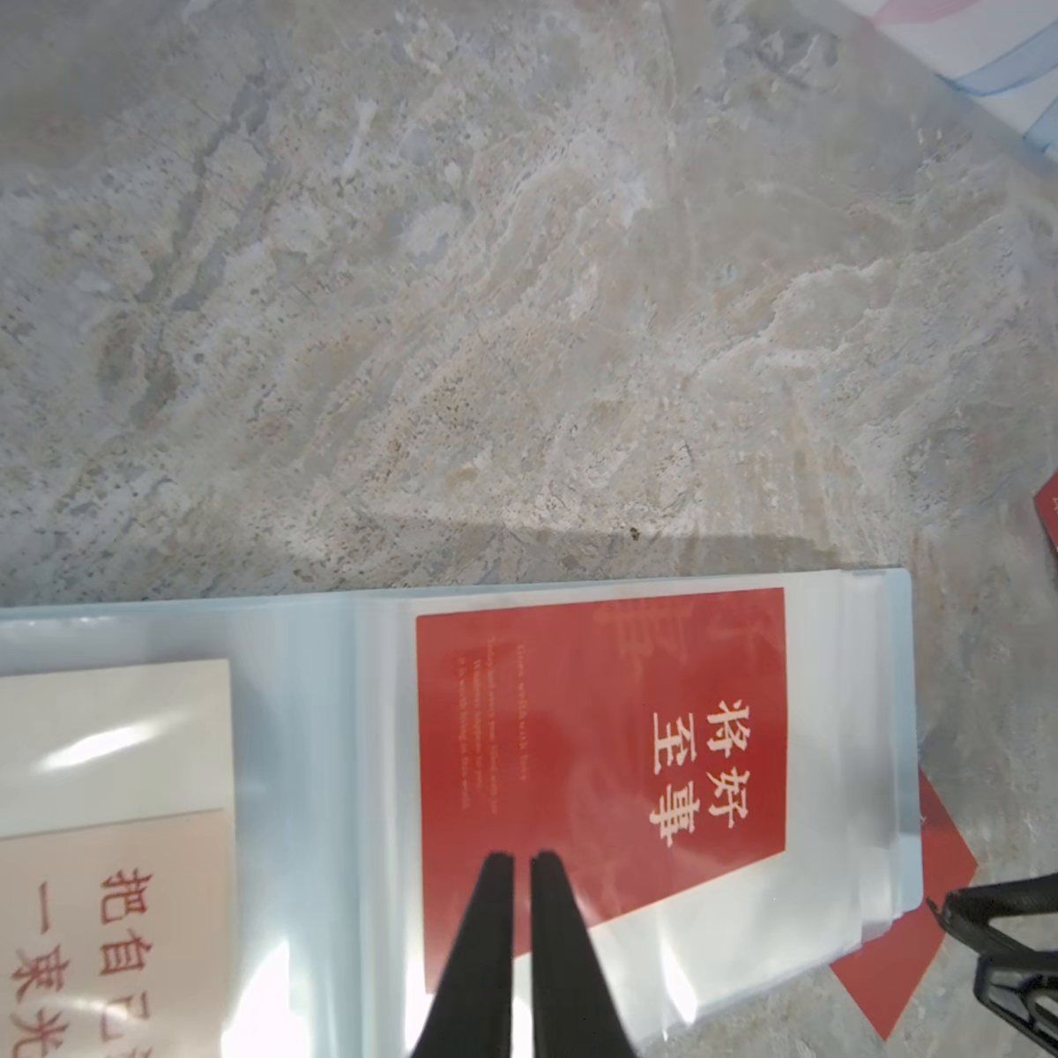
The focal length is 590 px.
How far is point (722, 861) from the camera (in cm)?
21.2
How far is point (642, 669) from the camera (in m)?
0.196
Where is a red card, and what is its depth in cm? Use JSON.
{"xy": [603, 718], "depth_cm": 18.9}
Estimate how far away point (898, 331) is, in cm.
27.9
